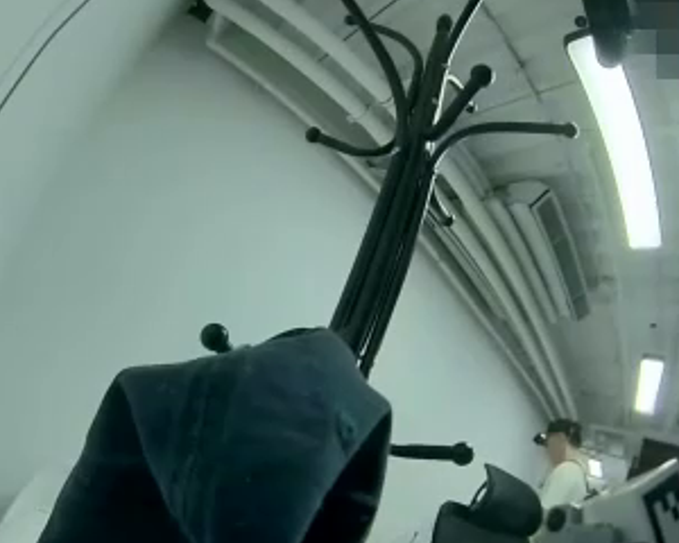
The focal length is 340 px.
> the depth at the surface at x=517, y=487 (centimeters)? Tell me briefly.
Around 93 centimeters.
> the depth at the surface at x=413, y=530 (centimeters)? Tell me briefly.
Around 227 centimeters.
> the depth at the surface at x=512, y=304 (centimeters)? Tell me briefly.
Around 274 centimeters.
